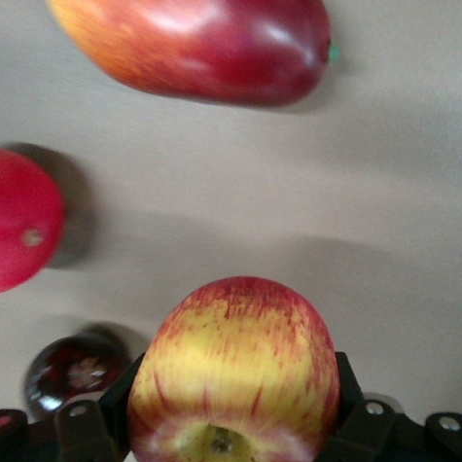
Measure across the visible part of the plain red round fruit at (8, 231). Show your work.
Actual span ≈ 6.8 cm
Opposite edges: (8, 151), (8, 289)
Apparent span = 289 − 151 = 138 px
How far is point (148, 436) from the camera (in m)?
0.113
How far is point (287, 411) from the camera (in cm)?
10.6
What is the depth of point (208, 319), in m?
0.122
